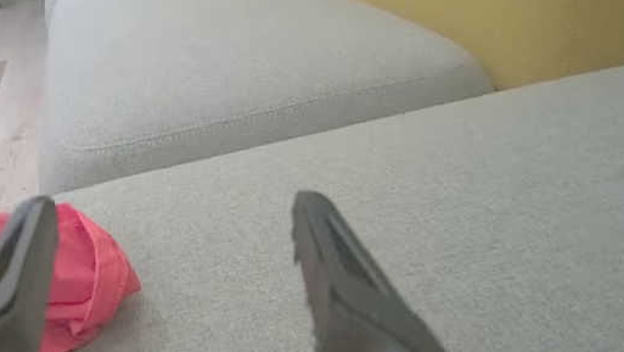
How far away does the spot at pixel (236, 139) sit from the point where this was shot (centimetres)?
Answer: 66.4 centimetres.
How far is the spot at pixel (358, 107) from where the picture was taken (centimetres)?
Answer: 70.8 centimetres.
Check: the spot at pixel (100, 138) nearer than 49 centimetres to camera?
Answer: No.
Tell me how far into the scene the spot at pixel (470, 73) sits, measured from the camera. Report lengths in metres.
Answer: 0.778 metres.
